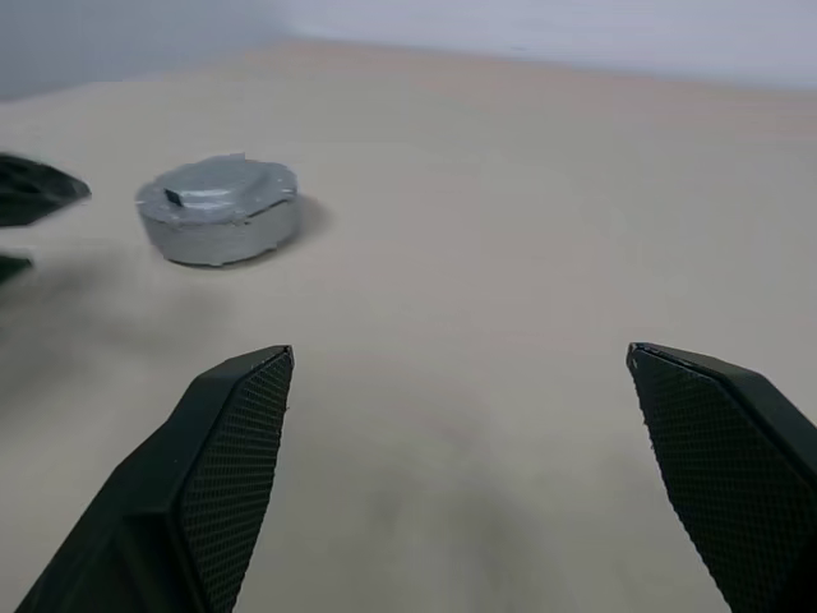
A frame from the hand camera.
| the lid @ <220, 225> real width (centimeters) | 8 |
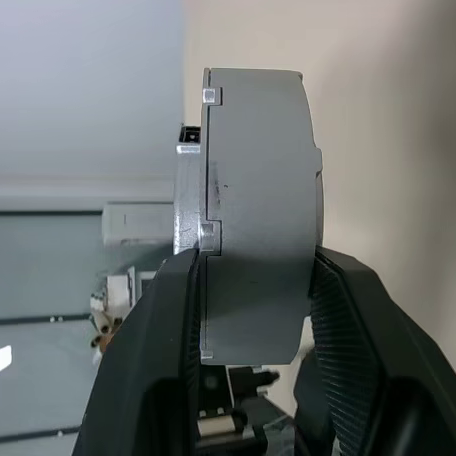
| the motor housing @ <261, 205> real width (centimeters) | 4 |
